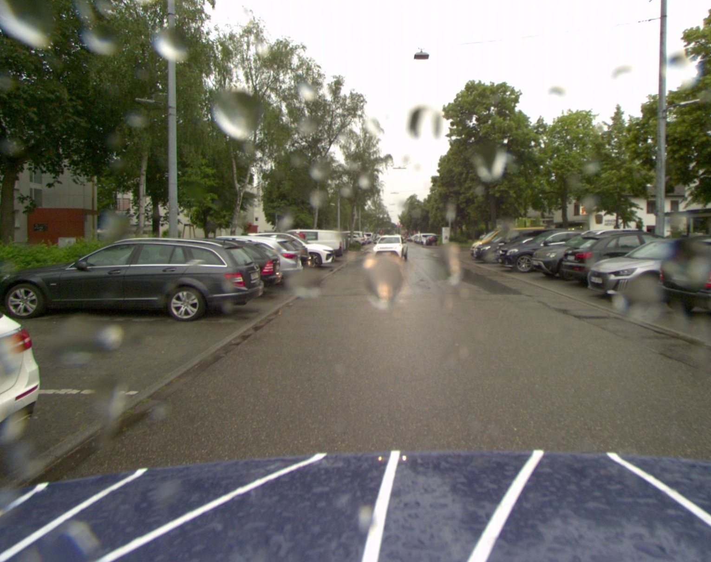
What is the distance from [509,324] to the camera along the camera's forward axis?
305 inches

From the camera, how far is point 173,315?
7823 mm

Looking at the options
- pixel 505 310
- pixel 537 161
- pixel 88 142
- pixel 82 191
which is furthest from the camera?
pixel 82 191

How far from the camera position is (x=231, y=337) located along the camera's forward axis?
24.4ft

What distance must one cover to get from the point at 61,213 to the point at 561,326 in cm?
3581

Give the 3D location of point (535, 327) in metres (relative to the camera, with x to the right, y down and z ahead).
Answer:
(3.30, 0.84, 7.49)

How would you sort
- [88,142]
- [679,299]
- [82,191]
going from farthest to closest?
[82,191] → [88,142] → [679,299]

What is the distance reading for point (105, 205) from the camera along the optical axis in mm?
63105

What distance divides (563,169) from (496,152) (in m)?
7.23

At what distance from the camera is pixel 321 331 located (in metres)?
7.73

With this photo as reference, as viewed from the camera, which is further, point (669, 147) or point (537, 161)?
point (537, 161)

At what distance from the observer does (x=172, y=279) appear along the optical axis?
778cm

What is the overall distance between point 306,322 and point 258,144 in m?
28.9

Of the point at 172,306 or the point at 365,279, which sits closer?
the point at 172,306

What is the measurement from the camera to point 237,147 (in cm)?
3109

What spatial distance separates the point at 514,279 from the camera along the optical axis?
50.1ft

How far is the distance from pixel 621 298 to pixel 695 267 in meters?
2.20

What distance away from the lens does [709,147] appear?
1457 cm

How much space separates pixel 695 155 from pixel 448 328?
1690cm

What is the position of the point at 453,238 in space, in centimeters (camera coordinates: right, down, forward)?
(1273, -546, 5248)

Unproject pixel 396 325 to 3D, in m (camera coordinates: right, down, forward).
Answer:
(0.81, 0.80, 7.86)

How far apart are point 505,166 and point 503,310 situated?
21.8 meters

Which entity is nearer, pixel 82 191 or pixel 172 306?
pixel 172 306
